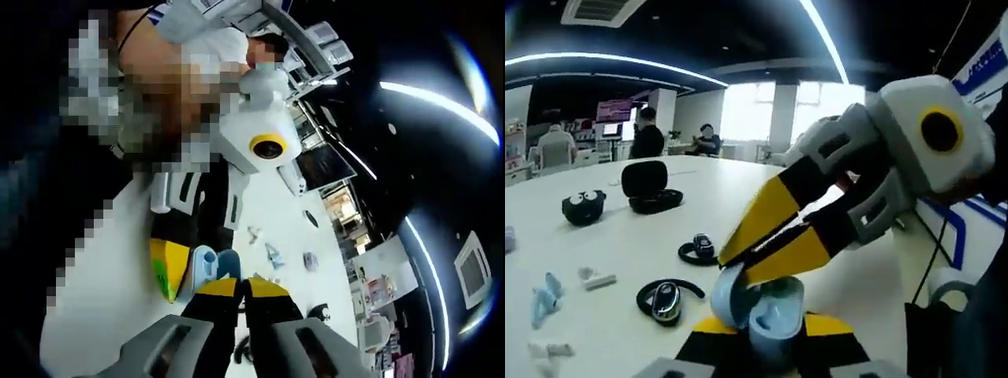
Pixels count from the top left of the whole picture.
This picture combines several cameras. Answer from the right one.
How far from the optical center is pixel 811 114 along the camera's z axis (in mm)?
4428

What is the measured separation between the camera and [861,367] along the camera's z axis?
4.2 cm

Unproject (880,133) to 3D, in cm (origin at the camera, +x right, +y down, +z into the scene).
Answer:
(8.1, -3.9, 11.7)

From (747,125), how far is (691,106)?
2.17 m

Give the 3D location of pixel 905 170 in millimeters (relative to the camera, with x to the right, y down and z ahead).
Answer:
(98, -15, 112)

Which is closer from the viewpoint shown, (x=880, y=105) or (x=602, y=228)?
(x=880, y=105)

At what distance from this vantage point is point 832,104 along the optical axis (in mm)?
4184

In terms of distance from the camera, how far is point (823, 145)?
4.34 inches

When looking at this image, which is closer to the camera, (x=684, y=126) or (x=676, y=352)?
(x=676, y=352)

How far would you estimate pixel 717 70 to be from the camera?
14.287 ft

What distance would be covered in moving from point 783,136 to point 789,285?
4883mm

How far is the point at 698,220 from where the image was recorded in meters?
0.27

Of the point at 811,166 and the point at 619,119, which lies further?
the point at 619,119

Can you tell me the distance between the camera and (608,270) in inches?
5.50

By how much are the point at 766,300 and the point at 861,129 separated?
0.11 meters

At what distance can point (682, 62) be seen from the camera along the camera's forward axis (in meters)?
3.70

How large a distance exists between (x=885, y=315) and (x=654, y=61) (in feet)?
15.98
